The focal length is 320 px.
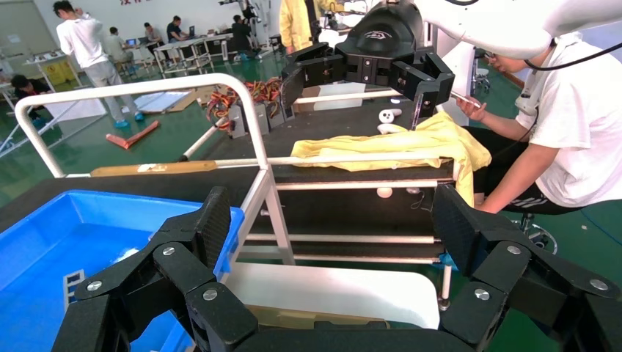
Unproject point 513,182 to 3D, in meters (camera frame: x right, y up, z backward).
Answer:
(0.765, -0.012, -1.205)

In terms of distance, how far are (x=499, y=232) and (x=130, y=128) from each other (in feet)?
16.212

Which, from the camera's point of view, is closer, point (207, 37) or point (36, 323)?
point (36, 323)

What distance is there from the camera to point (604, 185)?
1.163 m

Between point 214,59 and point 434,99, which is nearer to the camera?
point 434,99

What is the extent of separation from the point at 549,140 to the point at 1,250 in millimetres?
1458

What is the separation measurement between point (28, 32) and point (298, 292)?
710.2cm

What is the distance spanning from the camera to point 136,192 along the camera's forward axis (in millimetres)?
771

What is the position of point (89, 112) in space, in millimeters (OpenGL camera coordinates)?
(-3384, 1028, -4825)

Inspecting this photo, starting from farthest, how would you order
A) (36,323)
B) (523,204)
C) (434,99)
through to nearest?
(523,204) → (36,323) → (434,99)

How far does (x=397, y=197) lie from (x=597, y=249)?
3.559 ft

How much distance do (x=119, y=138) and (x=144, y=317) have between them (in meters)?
4.402

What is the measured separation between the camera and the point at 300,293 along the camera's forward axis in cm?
73.5

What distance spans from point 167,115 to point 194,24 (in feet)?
8.572

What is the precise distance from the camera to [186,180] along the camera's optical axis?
2.612ft

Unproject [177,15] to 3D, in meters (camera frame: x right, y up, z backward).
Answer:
(-2.565, 3.146, -6.035)

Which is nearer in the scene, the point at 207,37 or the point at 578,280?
the point at 578,280

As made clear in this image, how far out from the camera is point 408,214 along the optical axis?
1.482 meters

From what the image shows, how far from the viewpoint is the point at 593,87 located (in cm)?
101.7

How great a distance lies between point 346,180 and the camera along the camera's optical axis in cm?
116.3

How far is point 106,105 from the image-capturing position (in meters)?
4.832

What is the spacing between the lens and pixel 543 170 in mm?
1158

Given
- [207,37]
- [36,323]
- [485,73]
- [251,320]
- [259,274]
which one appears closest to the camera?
[251,320]
